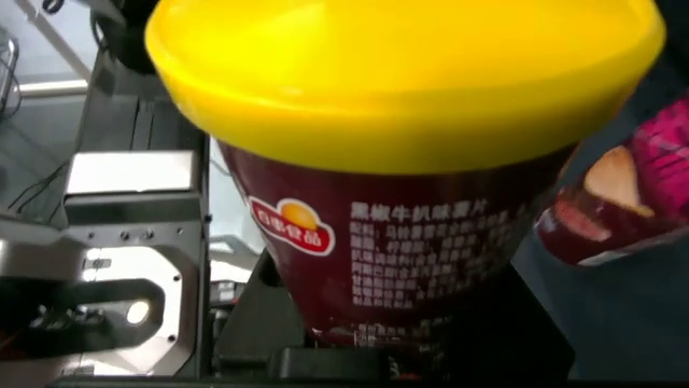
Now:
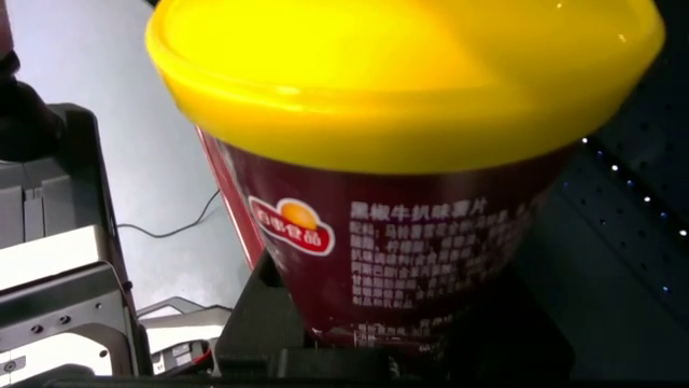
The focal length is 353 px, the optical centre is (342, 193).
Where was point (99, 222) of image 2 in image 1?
[197, 149]
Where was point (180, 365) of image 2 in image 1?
[222, 300]
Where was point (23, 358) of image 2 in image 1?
[109, 260]
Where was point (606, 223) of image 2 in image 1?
out of view
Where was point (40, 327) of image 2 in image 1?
[127, 235]
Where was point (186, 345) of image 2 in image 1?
[231, 284]
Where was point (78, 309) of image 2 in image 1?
[162, 228]
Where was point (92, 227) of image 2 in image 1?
[190, 153]
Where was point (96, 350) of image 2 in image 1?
[171, 273]
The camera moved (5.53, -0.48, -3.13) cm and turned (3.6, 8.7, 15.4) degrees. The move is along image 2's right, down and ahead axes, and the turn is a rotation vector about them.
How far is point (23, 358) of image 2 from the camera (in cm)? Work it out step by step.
Same point in image 1: (109, 260)
Lens distortion: small
Without the rotation = (109, 260) rotated by (-3.6, -8.7, -15.4) degrees = (52, 369)
Disparity in x = 52 − 23 = 29 px
Pixels from centre = 52 − 342 = -290 px
Depth = (focal length × move right − pixels from centre × move ahead) / disparity = (353 × 5.53 − (-290) × (-3.13)) / 29 = (1952.09 − 907.7) / 29 = 1044.39 / 29 = 36.0 cm
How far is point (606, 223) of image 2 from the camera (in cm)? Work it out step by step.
Same point in image 1: out of view, so can't triangulate
Depth by eye ≈ 34.7 cm
